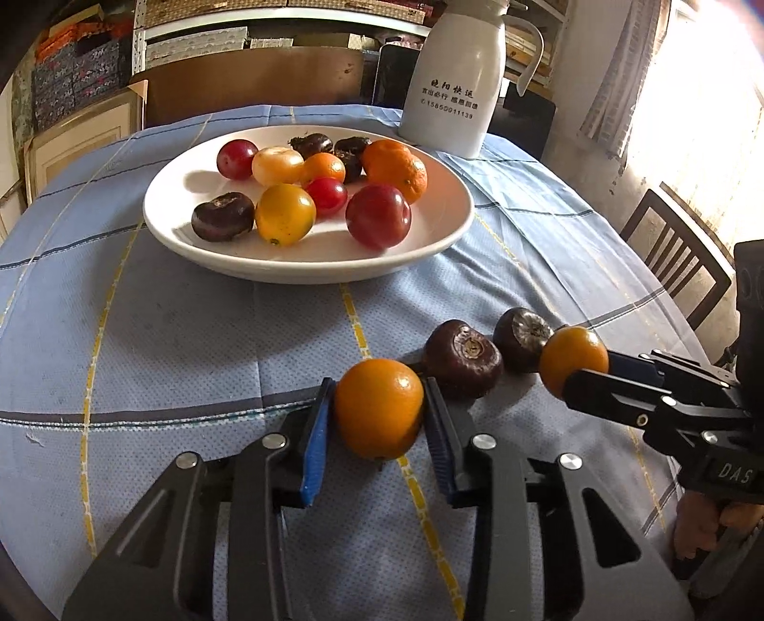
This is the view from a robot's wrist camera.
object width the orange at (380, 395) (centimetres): 3.2
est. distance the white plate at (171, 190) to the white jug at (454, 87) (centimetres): 37.0
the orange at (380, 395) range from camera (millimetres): 98
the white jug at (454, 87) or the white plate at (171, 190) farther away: white jug
